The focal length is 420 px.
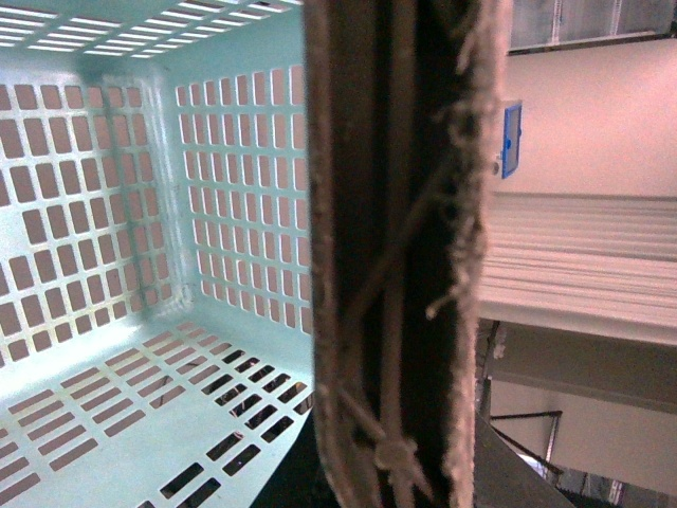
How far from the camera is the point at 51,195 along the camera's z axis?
27.4cm

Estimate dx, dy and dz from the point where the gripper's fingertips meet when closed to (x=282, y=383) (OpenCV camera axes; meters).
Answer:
(-0.048, 0.068, 0.201)

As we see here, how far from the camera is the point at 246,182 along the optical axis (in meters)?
0.301

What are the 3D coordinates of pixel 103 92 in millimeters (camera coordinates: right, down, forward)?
(-158, -112, 281)

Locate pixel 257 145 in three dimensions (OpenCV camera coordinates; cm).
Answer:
(-5.5, -7.7, 28.6)

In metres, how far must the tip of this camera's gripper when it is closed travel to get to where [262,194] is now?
0.216

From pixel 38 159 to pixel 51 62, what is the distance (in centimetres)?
5.9

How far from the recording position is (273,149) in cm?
28.0

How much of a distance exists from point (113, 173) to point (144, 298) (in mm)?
104

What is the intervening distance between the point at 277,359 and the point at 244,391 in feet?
0.116

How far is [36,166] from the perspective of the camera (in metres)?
0.264

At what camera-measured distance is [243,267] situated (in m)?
0.331

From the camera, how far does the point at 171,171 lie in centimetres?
32.8

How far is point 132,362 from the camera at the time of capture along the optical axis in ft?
1.046

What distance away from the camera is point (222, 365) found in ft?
1.047

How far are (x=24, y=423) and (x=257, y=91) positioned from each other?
259 millimetres

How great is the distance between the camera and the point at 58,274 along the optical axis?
0.289 meters

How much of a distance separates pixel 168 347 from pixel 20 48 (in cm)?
21.6

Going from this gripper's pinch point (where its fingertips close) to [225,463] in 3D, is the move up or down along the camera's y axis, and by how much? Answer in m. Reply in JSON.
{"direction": "down", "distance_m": 0.098}

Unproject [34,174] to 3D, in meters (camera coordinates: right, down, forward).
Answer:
(-0.192, -0.054, 0.264)

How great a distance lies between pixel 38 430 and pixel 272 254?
0.185 m

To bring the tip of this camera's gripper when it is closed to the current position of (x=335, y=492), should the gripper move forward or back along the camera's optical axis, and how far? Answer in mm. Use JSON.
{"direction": "back", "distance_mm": 43}
